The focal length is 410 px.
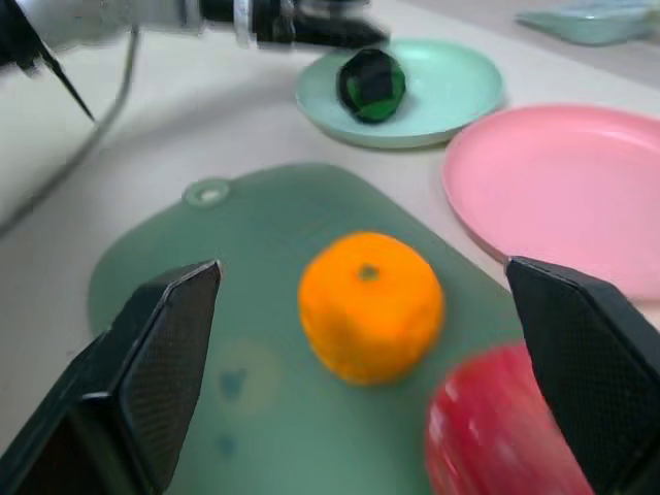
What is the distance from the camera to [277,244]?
0.883ft

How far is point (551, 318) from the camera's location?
82mm

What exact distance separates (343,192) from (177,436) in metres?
0.246

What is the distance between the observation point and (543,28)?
47.4cm

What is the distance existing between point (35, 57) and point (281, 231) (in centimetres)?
21.2

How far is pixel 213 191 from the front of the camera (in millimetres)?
316

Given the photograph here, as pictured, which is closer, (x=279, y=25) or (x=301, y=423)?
(x=301, y=423)

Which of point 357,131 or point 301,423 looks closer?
point 301,423

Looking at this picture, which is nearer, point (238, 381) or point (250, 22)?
point (238, 381)

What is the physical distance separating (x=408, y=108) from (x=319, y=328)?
0.262 meters

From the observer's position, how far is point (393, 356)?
0.599 feet

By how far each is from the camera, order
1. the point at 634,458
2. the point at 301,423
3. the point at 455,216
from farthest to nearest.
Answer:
the point at 455,216
the point at 301,423
the point at 634,458

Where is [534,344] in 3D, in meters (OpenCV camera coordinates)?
(0.046, 0.021, 0.088)

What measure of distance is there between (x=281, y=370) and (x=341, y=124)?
0.780 feet

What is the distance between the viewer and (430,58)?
424 millimetres

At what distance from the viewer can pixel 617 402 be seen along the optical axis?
6.3 centimetres

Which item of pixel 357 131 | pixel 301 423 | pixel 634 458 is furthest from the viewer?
pixel 357 131

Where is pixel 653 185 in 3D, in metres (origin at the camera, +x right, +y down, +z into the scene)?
(0.221, -0.042, 0.271)

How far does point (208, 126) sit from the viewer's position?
38.7 cm

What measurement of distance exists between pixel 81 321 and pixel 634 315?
0.266m

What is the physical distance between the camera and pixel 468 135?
0.326 metres

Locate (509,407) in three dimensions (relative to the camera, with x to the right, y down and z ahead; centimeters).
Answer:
(5.7, 5.0, 12.5)

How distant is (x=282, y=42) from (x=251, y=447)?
31.3 centimetres
